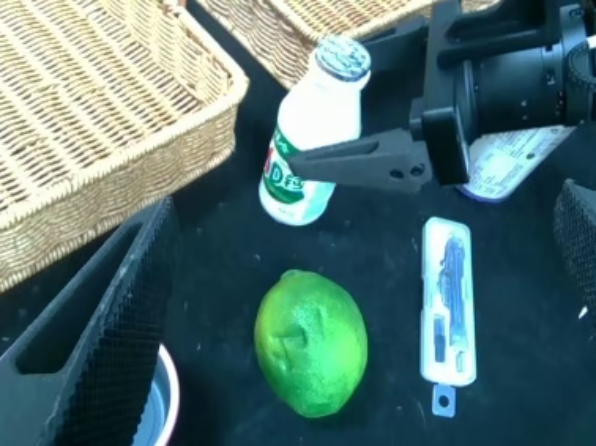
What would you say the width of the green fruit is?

Approximately 7.0 cm.

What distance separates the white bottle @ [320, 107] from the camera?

Somewhere near 28.3 cm.

